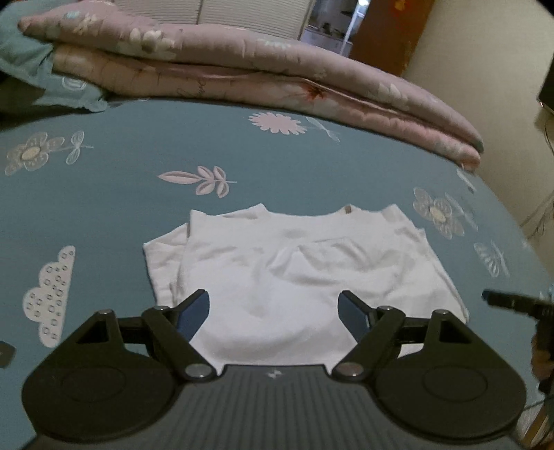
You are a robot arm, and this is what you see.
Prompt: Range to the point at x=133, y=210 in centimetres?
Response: 32.3

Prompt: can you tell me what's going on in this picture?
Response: a black two-fingered gripper is held over a crumpled white piece of clothing on a bed, with a folded pink floral quilt behind it.

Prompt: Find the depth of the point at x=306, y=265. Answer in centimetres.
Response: 32.0

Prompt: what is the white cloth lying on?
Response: the white cloth is lying on a blue-green bedsheet with a floral pattern.

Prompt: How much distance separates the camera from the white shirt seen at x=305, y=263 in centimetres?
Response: 32.2

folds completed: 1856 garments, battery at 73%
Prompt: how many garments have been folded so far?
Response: 1856 garments have been folded so far.

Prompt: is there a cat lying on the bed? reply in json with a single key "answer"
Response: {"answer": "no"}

